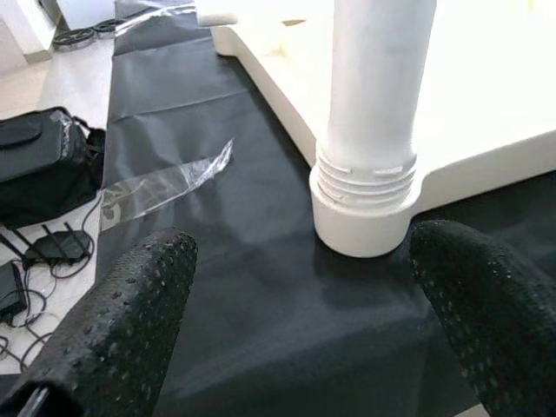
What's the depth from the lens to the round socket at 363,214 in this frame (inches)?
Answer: Roughly 6.7 inches from the viewpoint.
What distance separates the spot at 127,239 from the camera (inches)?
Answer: It's about 8.7 inches away.
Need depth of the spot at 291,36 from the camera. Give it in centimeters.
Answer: I'd say 36.8 centimeters.
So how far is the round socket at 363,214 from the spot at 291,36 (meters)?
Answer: Just about 0.274 meters.
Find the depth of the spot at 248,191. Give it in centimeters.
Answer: Looks like 23.4 centimeters.
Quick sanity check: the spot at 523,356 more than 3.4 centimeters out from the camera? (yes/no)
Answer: Yes
